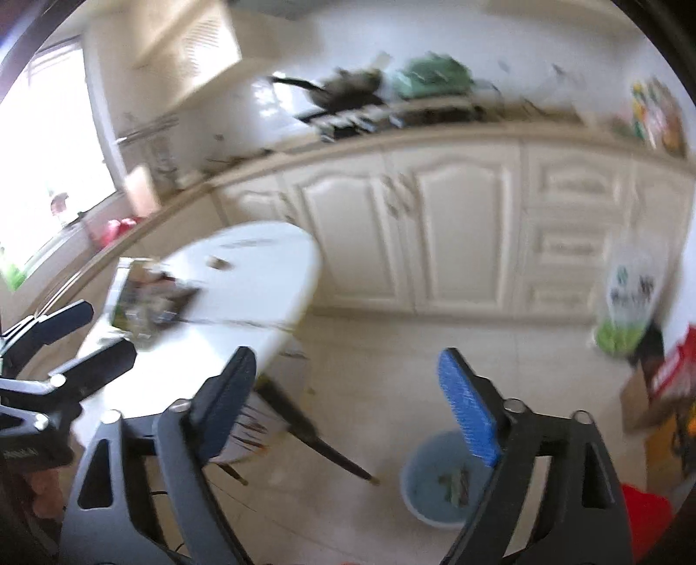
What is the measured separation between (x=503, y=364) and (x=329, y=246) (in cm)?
85.0

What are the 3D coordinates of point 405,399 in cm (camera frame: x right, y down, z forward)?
(21.9, 44.5, 91.1)

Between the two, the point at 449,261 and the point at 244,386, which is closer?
the point at 244,386

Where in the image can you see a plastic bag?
[627,300]

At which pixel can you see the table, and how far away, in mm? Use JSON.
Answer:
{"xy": [244, 313], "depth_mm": 326}

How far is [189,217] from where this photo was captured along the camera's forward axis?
1000 mm

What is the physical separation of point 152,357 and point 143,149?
1.577m

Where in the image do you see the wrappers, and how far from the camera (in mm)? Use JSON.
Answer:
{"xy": [148, 300], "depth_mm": 354}

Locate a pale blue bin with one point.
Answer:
[440, 483]

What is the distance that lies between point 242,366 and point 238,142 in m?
1.849

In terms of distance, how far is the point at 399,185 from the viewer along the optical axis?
0.804m

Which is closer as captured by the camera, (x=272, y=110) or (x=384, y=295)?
(x=384, y=295)

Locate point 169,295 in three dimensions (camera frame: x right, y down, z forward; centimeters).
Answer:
(-29.3, 2.6, 37.3)

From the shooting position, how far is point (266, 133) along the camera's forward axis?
56.55 inches

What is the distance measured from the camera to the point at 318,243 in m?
1.077

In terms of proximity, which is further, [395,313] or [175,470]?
[395,313]

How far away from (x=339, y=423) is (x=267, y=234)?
734mm

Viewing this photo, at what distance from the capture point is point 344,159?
2.656 ft

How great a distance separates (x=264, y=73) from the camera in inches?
46.80

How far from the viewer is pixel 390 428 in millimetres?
830

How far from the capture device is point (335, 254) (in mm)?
1081
